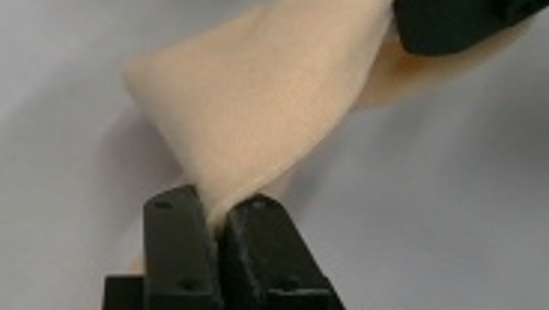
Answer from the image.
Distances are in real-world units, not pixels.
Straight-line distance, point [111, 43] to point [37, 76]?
1.1 inches
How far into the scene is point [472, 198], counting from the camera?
9.2 inches
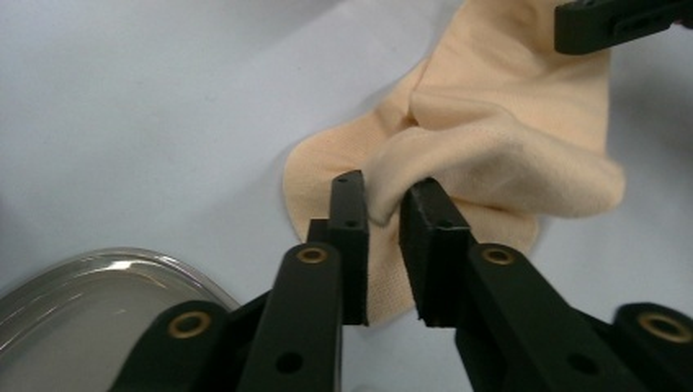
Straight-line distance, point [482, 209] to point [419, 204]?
2.7 inches
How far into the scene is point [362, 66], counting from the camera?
6.3 inches
